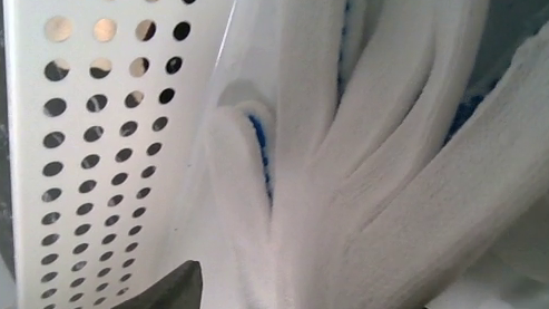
How far back from the lens is the white perforated plastic basket located at (115, 26)?
Answer: 0.144 metres or so.
Do I correct left or right to get aligned with the white perforated plastic basket located at (115, 26)?
Answer: I'm going with left.
